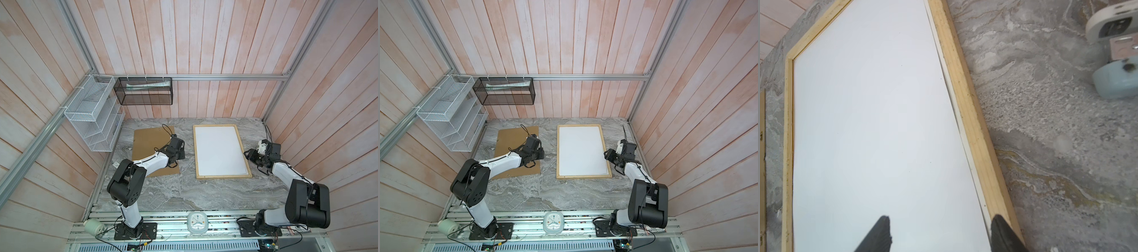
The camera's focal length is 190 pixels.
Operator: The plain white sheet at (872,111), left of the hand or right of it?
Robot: left
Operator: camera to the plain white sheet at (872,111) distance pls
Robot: roughly 9.4 inches
